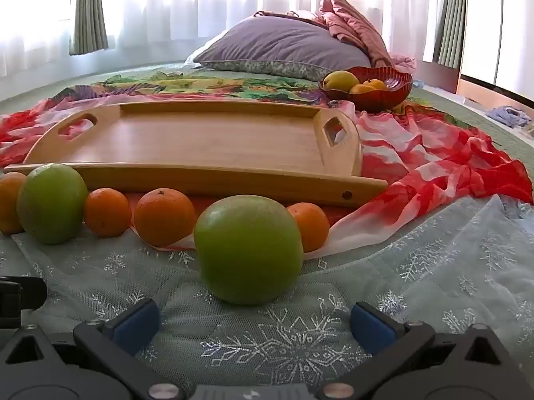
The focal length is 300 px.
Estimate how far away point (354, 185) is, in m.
0.215
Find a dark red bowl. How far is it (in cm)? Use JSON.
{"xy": [384, 100], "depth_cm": 51.2}
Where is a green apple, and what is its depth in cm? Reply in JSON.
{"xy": [249, 249], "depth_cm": 13.3}
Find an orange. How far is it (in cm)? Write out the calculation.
Location: (310, 225)
Edges: (302, 202), (320, 246)
Size in the image = √((320 - 302)² + (246 - 202)²) = 48 px
True size ≈ 3.0 cm
Depth = focal length × true size / size in the image = 300 × 3.0 / 48 = 18.8 cm
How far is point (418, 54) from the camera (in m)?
1.351
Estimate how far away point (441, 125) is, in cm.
45.3
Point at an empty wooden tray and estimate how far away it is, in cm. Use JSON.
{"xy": [216, 138], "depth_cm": 32.6}
